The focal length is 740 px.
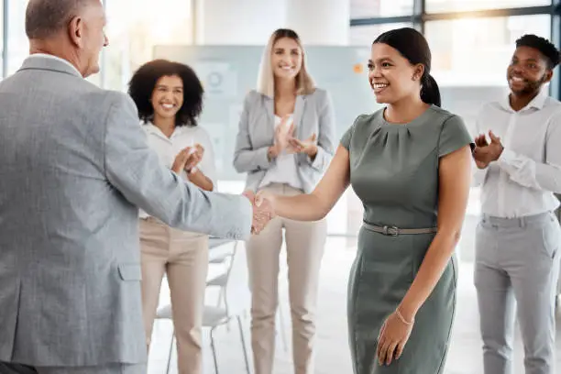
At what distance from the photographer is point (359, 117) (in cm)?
233

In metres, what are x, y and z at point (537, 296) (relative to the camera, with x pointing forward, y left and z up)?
(2.97, -1.03, -0.44)

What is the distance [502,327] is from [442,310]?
1061 mm

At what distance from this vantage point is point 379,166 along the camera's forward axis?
2.13 meters

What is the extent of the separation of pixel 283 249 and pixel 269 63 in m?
5.23

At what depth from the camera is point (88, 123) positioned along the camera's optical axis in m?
1.76

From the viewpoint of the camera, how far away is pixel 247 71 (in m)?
6.64

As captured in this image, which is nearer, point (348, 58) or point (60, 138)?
point (60, 138)

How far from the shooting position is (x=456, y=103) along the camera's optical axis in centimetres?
805

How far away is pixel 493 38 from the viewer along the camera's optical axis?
26.1 feet

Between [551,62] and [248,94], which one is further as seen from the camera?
[248,94]

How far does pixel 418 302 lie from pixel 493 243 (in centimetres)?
116

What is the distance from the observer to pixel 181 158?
3.27 meters

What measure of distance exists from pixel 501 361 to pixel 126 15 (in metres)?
5.61

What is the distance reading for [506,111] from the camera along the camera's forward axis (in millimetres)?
3166

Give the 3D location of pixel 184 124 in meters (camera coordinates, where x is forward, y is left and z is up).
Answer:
(3.57, 0.46, 0.30)

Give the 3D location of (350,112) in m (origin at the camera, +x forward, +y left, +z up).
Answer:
(6.74, -0.64, 0.68)

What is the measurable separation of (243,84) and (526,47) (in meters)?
3.87

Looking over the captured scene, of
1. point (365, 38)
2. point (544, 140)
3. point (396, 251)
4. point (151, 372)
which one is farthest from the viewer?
point (365, 38)

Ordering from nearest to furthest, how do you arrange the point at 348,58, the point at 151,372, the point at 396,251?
1. the point at 396,251
2. the point at 151,372
3. the point at 348,58

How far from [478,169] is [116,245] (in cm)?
185

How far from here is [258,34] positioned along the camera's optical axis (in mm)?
7469

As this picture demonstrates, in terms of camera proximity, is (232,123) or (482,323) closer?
(482,323)
